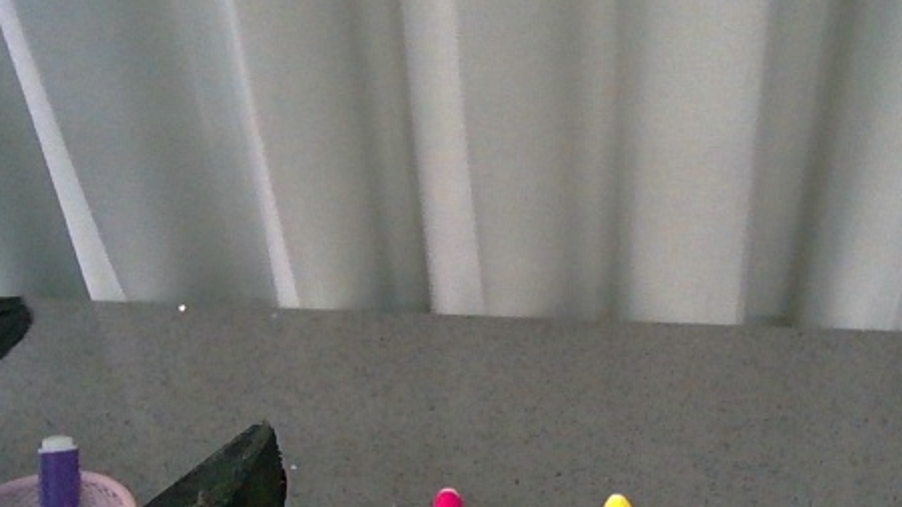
Which way should I push the purple pen at pixel (61, 469) to get it closer to the pink pen at pixel (447, 505): right or left, from the camera's view?
Right
If something is placed just right of the pink pen at pixel (447, 505) in the picture, is it on the side of the pink pen at pixel (447, 505) that faces the purple pen at pixel (61, 469)?
No
